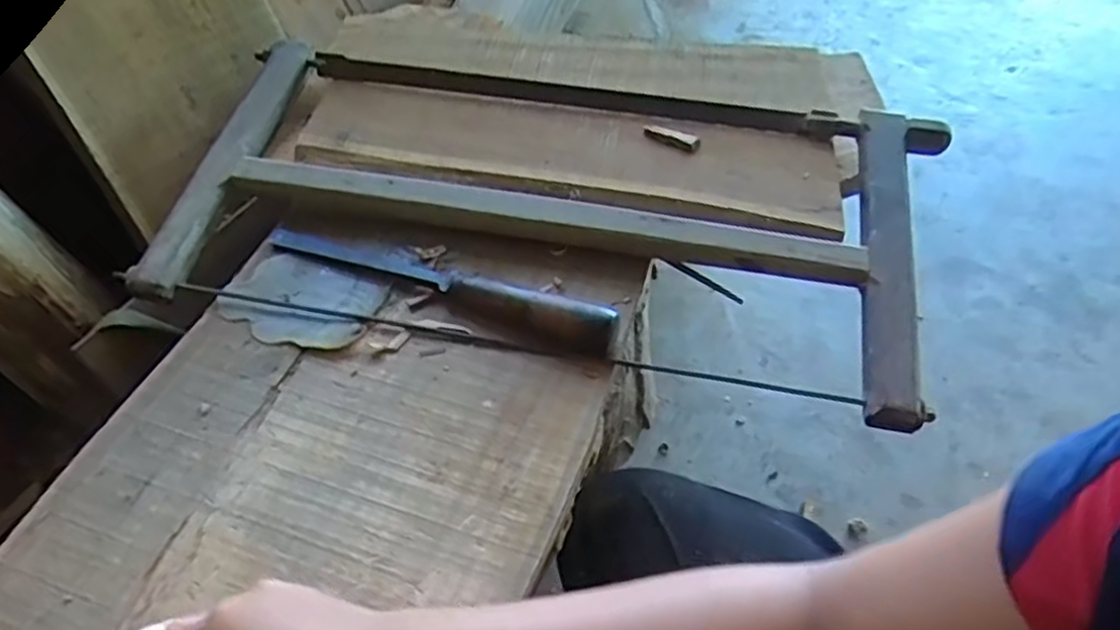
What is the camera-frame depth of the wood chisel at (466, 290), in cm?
57.1
